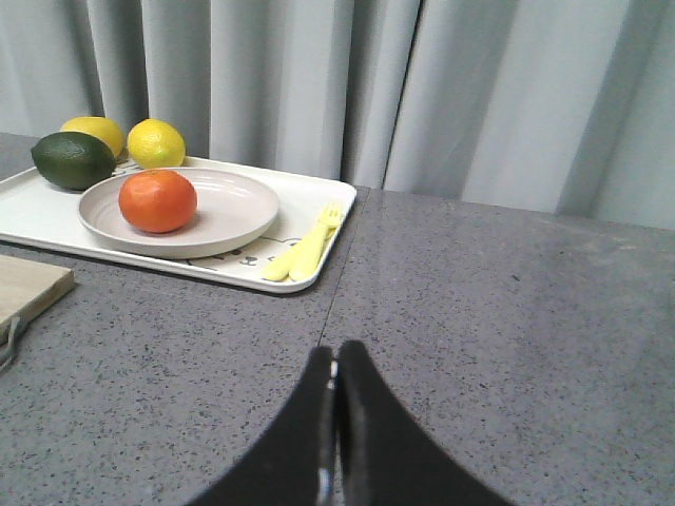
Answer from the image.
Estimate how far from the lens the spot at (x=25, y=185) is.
62.2 cm

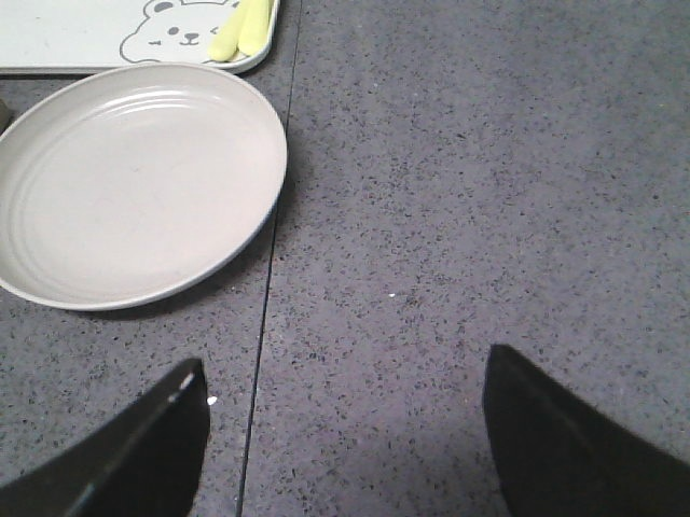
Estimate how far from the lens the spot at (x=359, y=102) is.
39.0 cm

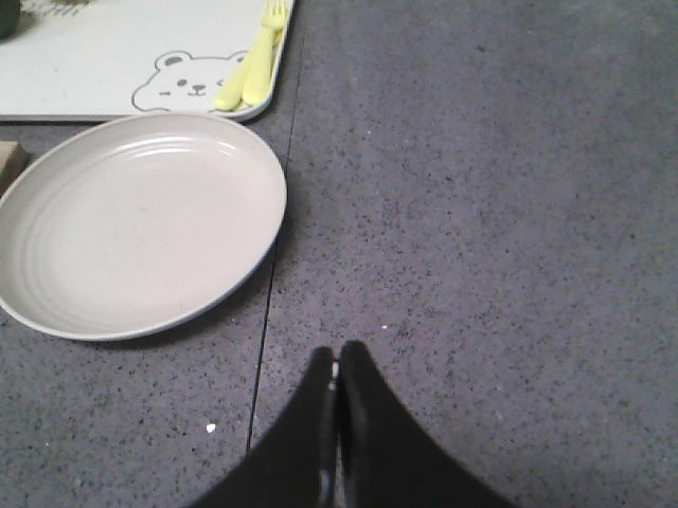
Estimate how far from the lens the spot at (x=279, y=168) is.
36.1 cm

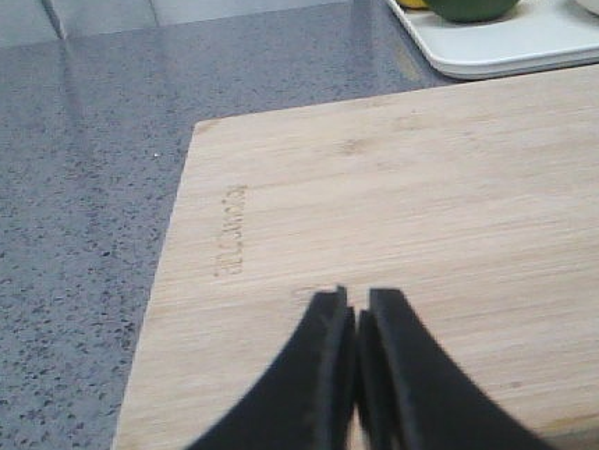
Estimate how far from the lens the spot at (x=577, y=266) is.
21.2 cm

